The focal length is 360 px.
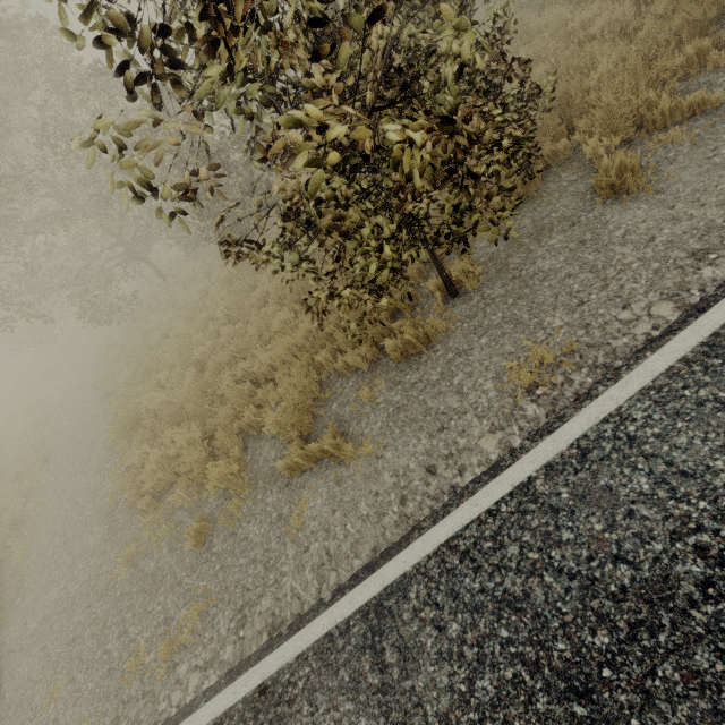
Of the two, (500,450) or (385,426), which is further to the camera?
(385,426)

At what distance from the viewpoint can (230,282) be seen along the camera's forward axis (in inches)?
458

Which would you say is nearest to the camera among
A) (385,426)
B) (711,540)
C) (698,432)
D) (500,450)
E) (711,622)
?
(711,622)

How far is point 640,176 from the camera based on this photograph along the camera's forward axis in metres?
4.22

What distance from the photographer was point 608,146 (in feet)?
16.6

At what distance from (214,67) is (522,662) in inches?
140

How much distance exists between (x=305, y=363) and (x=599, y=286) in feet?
13.6

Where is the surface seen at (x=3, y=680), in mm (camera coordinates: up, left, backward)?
(-5164, 5826, -5891)

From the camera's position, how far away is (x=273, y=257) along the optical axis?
358 cm

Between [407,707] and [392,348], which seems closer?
[407,707]

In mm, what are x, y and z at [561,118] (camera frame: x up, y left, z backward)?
(4327, -3524, -6426)

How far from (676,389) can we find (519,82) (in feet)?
13.1

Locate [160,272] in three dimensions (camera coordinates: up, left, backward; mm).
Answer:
(4223, 9483, -17000)

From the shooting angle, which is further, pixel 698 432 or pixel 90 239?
pixel 90 239

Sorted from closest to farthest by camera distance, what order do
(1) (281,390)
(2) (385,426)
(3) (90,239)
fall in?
(2) (385,426)
(1) (281,390)
(3) (90,239)

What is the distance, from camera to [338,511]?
408 centimetres

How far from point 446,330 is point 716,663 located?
3.62 metres

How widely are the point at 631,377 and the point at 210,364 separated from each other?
23.8 ft

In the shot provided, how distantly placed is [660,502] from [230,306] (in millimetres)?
9605

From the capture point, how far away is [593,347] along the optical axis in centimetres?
349

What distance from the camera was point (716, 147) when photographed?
4.07 metres

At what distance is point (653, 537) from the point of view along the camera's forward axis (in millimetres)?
2295

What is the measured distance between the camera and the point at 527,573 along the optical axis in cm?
257
